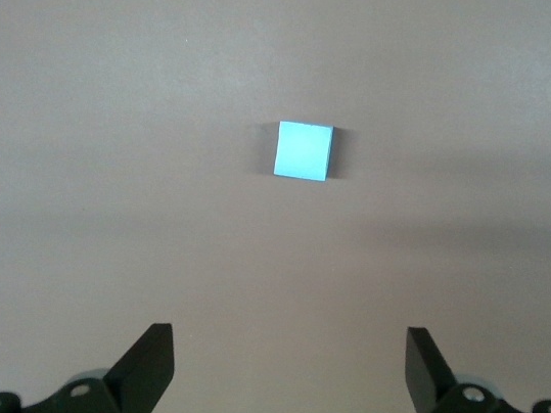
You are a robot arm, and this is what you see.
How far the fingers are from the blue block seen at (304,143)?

0.306 metres.

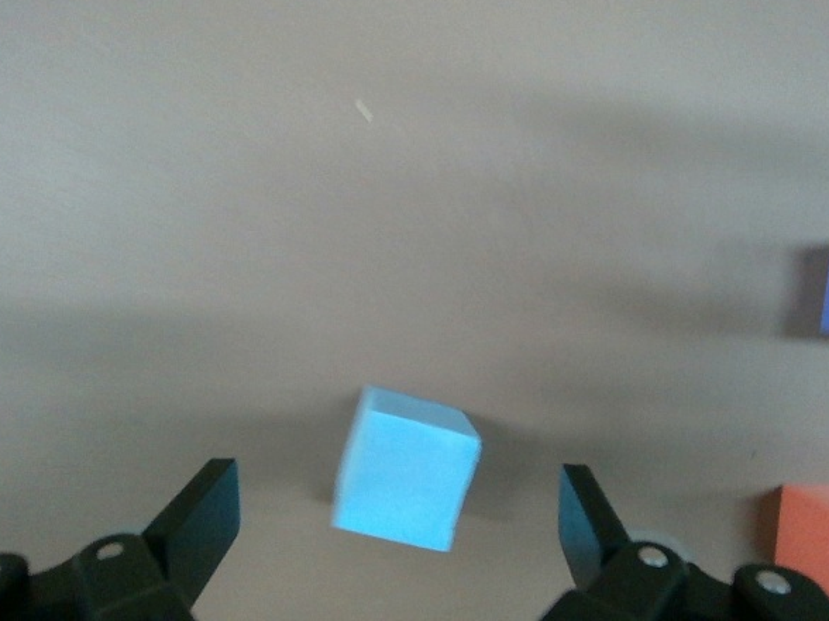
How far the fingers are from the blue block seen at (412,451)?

0.097 metres.

